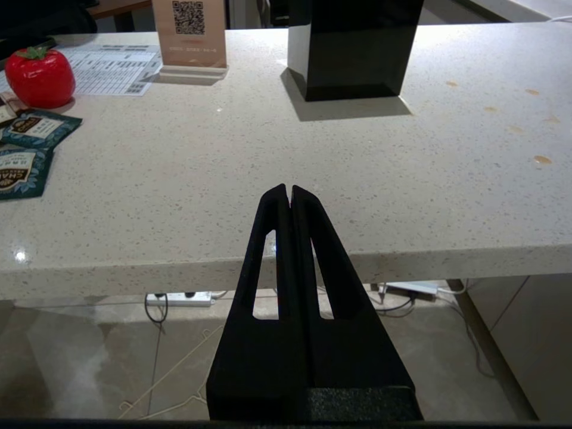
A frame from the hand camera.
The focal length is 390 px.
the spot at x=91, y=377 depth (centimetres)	109.7
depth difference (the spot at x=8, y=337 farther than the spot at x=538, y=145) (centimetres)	70.7
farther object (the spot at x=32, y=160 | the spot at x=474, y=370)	spot at x=474, y=370
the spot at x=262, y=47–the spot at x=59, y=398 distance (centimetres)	108.9
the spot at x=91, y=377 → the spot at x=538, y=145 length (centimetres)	121.7
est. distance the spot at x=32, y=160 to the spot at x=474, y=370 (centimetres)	125.4
